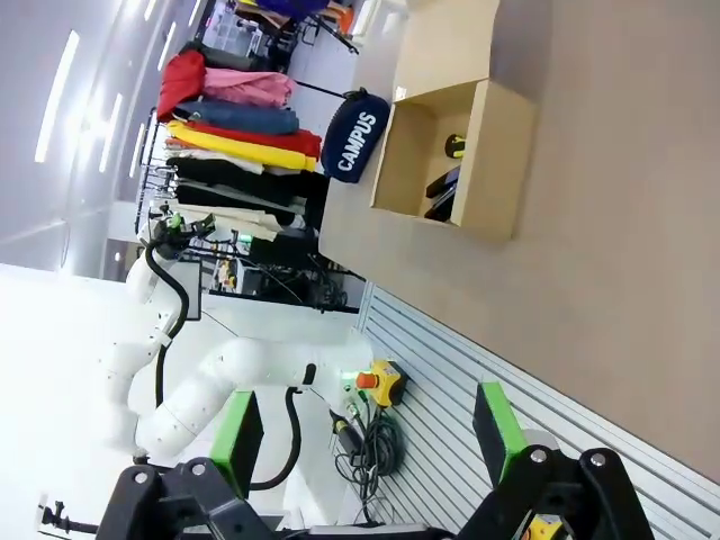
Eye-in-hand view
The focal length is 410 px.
Q1. Is the distance from the camera to the point at (237, 56) smaller than the distance from the camera to the point at (191, 488)?
A1. no

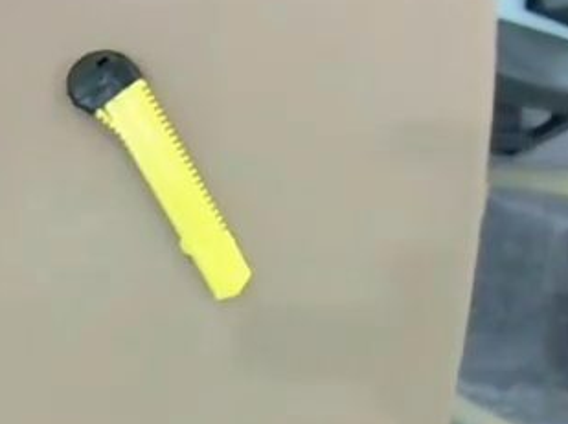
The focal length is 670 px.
Q2. Is the distance from the camera to the point at (495, 360) smaller than the distance from the camera to the point at (149, 44)?
A2. no

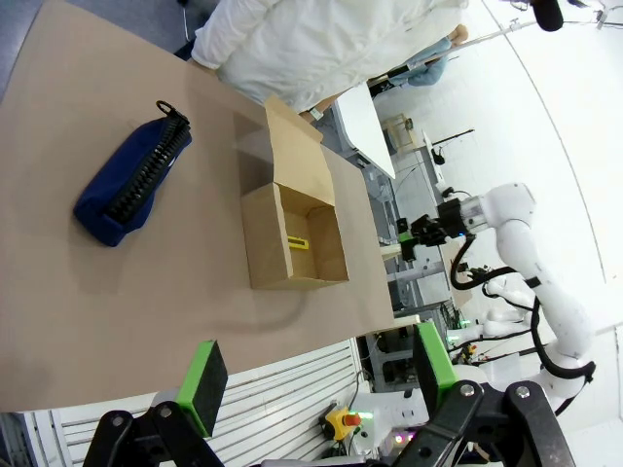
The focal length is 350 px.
Q3. Is the distance from the camera to the point at (410, 352) smaller than the distance from the camera to the point at (571, 31)?
A3. yes

